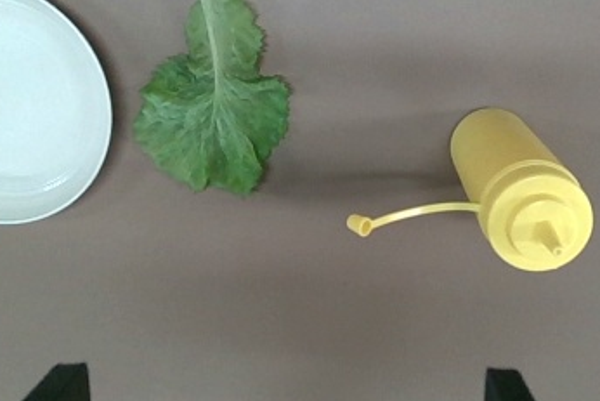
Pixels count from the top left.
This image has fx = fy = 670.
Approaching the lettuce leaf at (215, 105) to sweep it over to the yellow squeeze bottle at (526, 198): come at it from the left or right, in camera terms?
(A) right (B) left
(B)
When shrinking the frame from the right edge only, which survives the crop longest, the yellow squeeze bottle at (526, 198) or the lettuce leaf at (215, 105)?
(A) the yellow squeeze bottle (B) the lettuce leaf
(B)
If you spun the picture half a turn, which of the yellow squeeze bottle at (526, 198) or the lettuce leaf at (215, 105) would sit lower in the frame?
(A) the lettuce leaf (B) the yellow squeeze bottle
(A)
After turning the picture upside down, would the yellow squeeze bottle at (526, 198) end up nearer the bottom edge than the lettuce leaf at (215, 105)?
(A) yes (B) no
(B)
